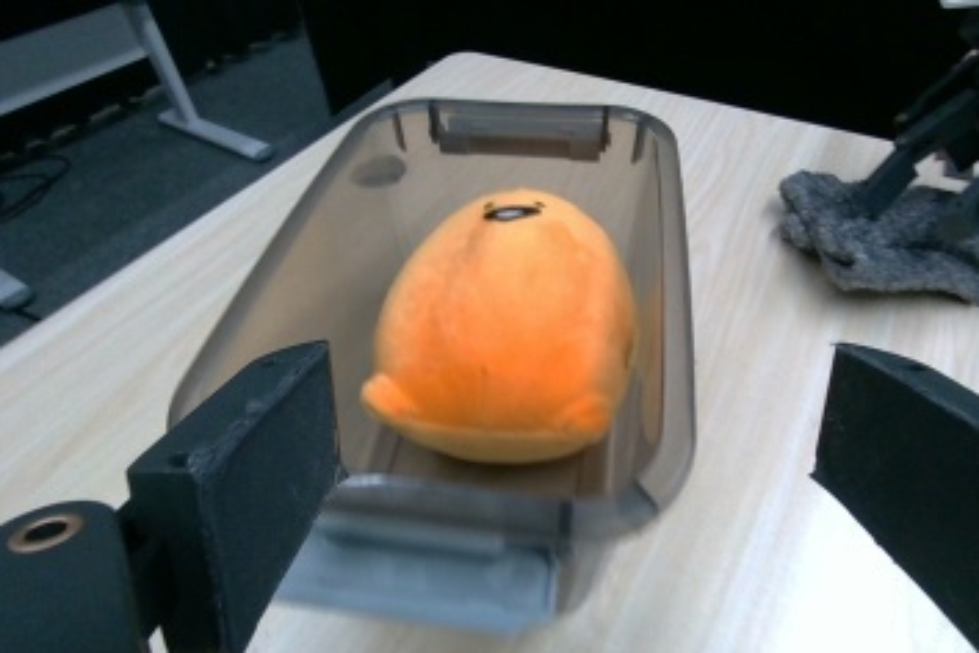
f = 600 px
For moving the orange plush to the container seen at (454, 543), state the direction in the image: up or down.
down
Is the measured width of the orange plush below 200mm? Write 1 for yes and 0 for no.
1
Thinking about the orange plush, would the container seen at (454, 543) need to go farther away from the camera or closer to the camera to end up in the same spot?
farther
